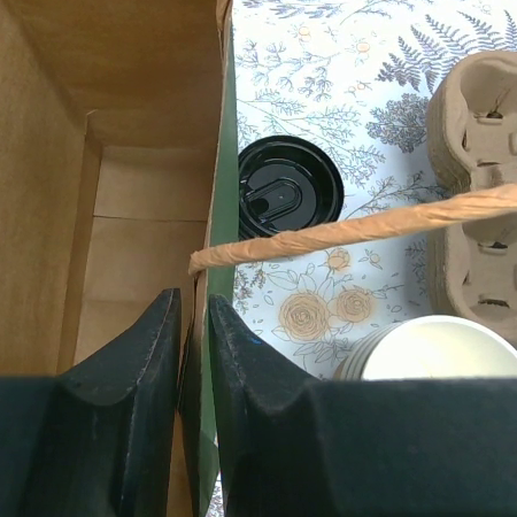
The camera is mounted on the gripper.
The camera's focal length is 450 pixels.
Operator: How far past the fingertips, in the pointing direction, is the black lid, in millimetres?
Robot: 184
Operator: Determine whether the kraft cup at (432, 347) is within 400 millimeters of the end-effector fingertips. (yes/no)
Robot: Yes.
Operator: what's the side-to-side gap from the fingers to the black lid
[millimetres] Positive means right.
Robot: +75
